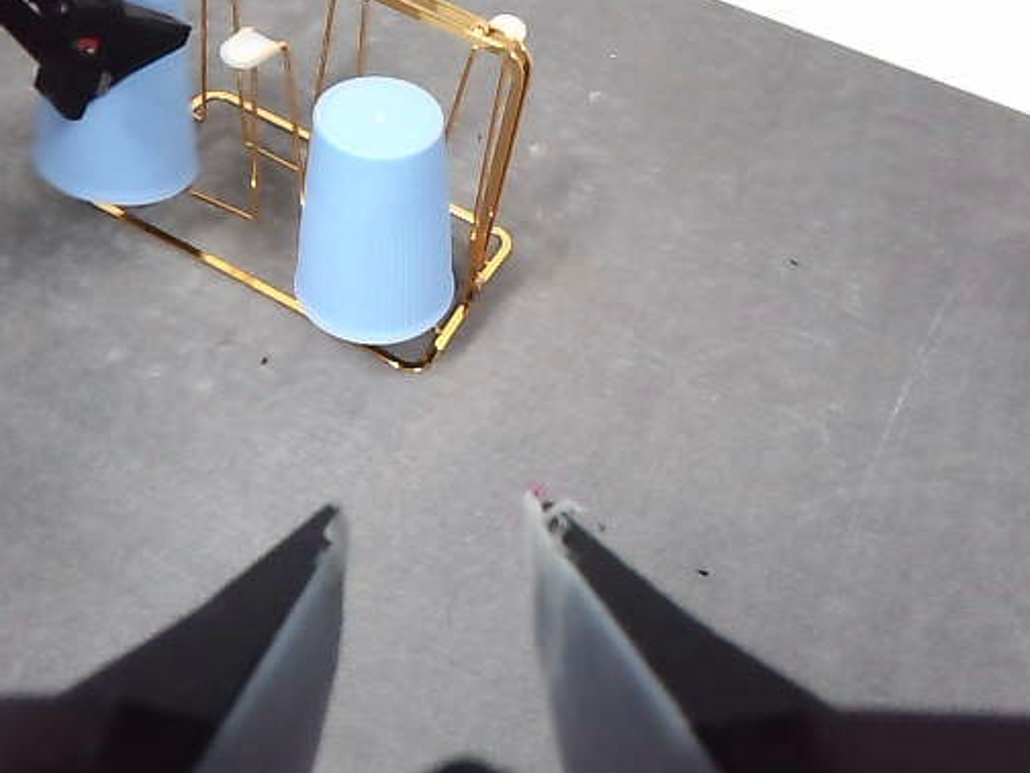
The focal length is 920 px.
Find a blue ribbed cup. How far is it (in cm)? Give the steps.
Position in the image: (377, 281)
Edge pixels: (373, 76), (373, 342)
Span in pixels = 342 - 76 = 266 px
Real span ≈ 12.4 cm
Depth = focal length · real span / span in pixels = 920 · 12.4 / 266 = 42.9 cm
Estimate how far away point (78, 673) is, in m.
0.377
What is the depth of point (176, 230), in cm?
52.9
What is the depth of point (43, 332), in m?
0.472
